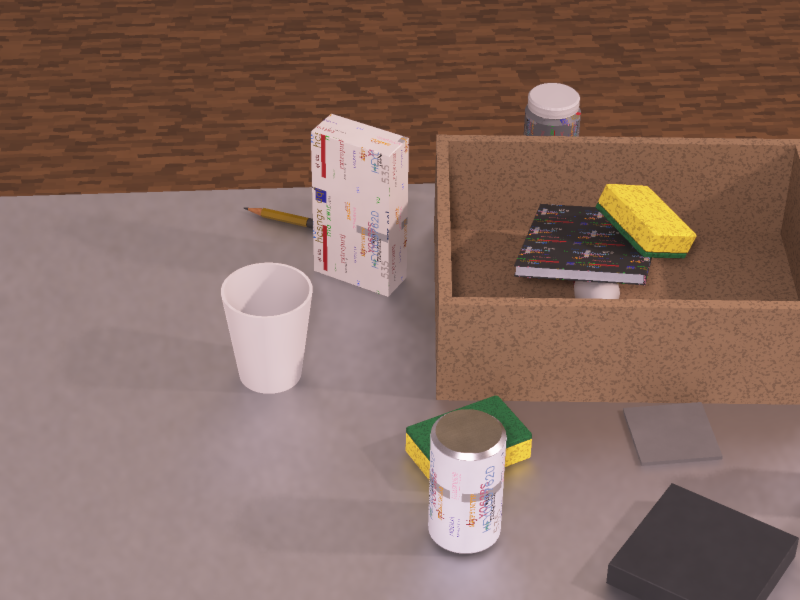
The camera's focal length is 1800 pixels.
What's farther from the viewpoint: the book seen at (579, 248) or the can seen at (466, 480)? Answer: the book
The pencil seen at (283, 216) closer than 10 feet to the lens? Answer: yes
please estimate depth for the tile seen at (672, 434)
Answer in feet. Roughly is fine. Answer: 6 feet
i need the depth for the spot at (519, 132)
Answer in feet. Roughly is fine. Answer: 12 feet
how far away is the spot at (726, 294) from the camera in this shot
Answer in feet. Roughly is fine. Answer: 6 feet
